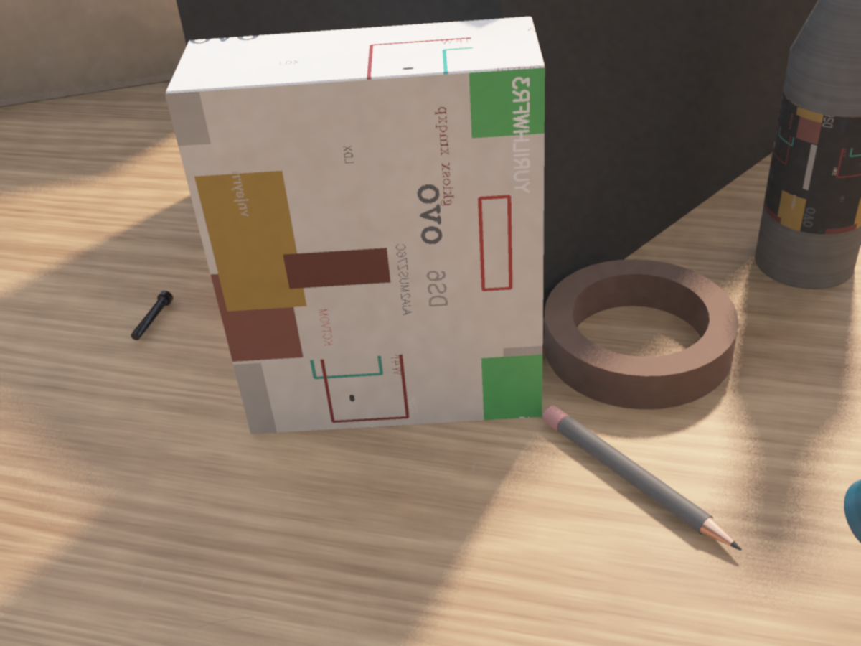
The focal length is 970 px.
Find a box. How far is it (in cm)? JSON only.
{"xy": [372, 219], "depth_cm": 44.0}
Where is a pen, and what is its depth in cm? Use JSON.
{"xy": [637, 476], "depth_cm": 47.0}
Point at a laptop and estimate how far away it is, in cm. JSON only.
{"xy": [85, 47], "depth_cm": 85.0}
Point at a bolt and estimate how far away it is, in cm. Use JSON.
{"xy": [152, 314], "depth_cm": 60.4}
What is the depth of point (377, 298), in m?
0.468
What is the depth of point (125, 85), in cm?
89.2
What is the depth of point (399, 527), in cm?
46.6
